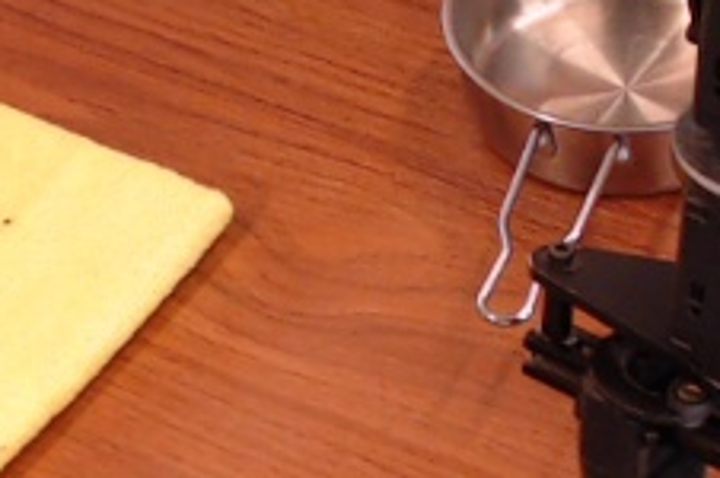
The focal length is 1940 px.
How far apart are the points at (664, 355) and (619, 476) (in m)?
0.031
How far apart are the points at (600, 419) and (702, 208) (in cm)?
5.6
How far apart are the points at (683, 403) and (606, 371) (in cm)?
1.6
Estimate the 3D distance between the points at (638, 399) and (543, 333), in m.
0.028
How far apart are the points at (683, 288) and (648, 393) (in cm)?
3.4
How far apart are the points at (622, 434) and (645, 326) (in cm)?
2.3
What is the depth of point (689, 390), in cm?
37.8
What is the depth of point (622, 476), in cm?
37.8
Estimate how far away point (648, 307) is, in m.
0.369
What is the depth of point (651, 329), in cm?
36.3
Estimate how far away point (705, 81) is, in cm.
32.6
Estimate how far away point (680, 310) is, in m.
0.353
